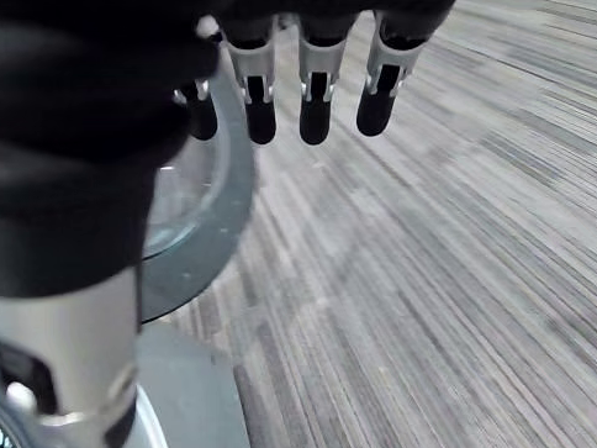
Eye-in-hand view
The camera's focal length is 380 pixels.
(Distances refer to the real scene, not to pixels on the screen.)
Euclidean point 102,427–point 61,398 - 30mm
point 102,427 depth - 110mm
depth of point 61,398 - 87mm
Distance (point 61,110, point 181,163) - 162mm
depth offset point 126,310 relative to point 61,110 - 30mm
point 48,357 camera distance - 74mm
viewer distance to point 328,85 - 163mm
